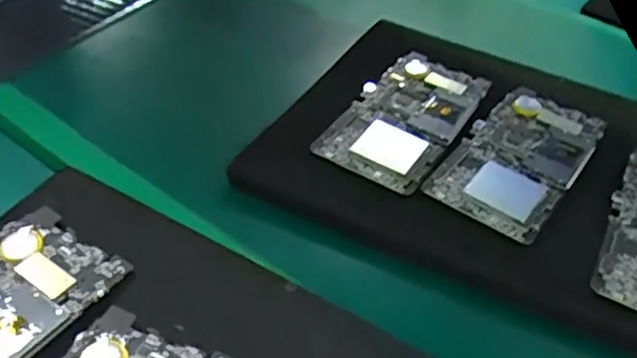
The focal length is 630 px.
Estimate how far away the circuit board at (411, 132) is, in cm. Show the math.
Opposite edges: (310, 149), (490, 82)
True size ≈ 13.3 cm
Apparent size = √((490 - 310)² + (149 - 82)²) = 192 px
Depth = focal length × true size / apparent size = 630 × 13.3 / 192 = 43.6 cm
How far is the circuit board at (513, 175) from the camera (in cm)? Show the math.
Opposite edges: (554, 101), (472, 218)
True size ≈ 9.4 cm
Apparent size = √((554 - 472)² + (218 - 101)²) = 143 px
Depth = focal length × true size / apparent size = 630 × 9.4 / 143 = 41.4 cm
